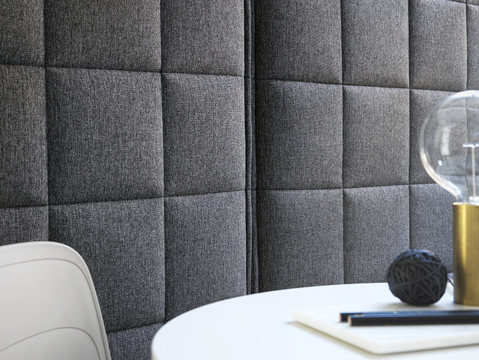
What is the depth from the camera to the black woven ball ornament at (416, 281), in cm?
83.6
